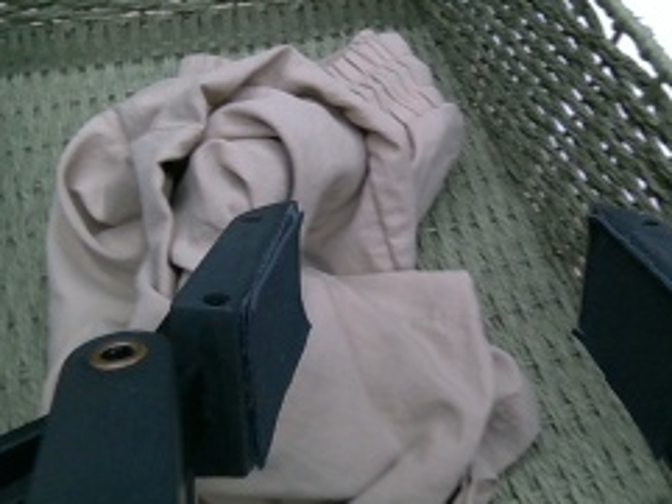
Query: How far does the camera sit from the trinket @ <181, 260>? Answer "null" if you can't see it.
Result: null
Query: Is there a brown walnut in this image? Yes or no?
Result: No
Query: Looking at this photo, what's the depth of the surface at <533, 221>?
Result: Approx. 11.4 inches
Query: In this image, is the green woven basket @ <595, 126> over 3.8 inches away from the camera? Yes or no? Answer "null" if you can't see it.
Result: Yes
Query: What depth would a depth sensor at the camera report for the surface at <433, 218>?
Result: Approx. 11.6 inches
